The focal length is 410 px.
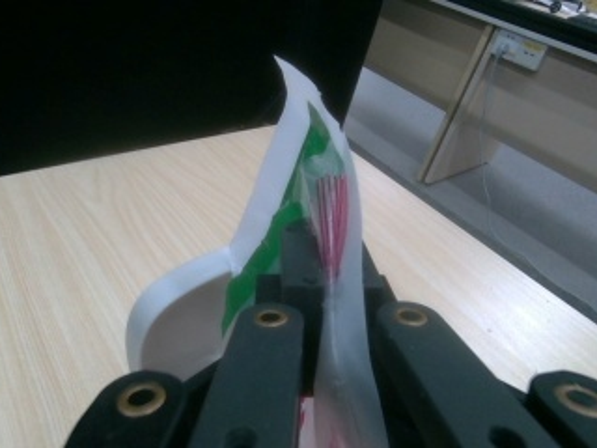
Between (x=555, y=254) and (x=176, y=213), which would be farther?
(x=555, y=254)

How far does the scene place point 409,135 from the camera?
89.00 inches

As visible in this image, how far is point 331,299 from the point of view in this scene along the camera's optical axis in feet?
0.26

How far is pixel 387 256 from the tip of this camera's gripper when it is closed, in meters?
0.34

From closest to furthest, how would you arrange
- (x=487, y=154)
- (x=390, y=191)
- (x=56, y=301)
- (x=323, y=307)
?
(x=323, y=307) < (x=56, y=301) < (x=390, y=191) < (x=487, y=154)

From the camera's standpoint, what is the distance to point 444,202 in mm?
1868

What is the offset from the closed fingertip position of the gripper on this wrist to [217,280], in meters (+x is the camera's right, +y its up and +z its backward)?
(-0.026, -0.010, -0.004)

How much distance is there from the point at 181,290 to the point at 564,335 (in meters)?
0.42

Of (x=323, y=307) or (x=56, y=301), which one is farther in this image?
(x=56, y=301)

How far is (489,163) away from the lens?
88.47 inches

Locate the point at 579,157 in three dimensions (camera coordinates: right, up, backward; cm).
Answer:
(99.5, 23.6, -148.5)

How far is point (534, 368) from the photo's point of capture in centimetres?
36.7

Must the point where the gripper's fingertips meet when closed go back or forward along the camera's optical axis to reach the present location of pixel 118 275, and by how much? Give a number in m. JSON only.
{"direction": "forward", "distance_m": 0.231}

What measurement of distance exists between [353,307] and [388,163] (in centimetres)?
204.5

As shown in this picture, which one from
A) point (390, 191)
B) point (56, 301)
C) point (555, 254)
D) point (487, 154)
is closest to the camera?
point (56, 301)

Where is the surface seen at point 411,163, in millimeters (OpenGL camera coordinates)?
(560, 303, -2058)

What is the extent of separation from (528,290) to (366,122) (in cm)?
202.2

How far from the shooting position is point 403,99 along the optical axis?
2556mm

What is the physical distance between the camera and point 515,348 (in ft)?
1.25

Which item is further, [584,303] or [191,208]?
[584,303]

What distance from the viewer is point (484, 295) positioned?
1.400ft

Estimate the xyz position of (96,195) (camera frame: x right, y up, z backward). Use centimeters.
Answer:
(-21.3, 3.0, -41.5)

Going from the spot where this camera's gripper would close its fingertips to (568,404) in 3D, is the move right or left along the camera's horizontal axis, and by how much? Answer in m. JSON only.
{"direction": "right", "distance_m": 0.034}

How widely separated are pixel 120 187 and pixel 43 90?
0.29m

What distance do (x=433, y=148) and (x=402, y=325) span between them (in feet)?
6.07

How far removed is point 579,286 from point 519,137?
2.036 feet

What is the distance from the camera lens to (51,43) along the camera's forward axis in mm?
562
